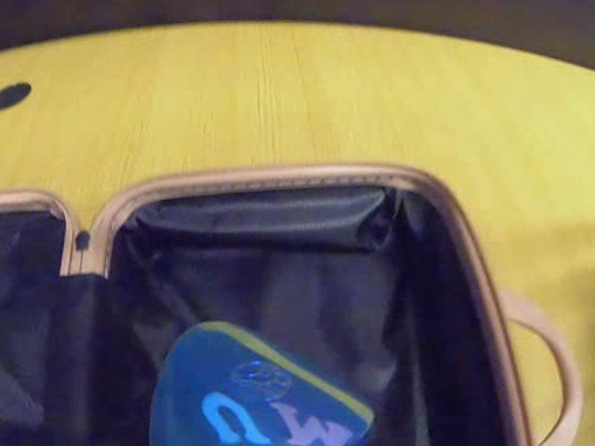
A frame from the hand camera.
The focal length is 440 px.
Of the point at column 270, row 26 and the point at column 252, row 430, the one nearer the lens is the point at column 252, row 430.
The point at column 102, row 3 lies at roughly forty-one centimetres from the camera.
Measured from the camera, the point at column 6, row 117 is forty-one centimetres away.
